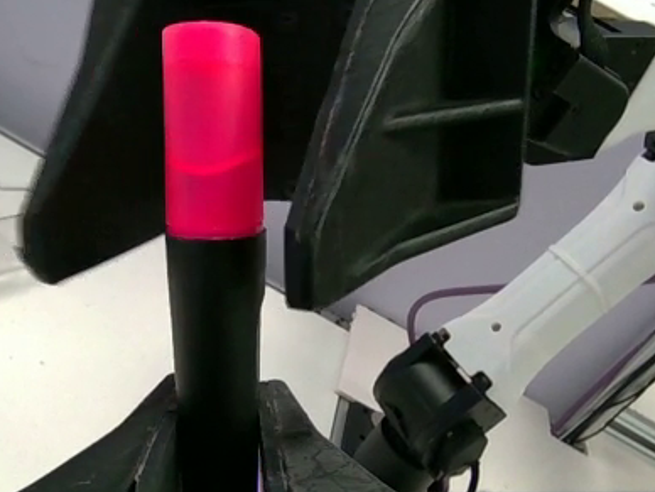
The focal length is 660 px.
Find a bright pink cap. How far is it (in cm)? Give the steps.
Pixel: (210, 58)
Endpoints: (211, 22), (214, 238)
Size in the image = sqrt((214 - 211)^2 + (238 - 22)^2) = 216 px
True size ≈ 3.3 cm
Depth = focal length * true size / size in the image = 660 * 3.3 / 216 = 10.1 cm
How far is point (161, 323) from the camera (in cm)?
61.4
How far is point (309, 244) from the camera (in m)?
0.094
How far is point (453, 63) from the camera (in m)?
0.135
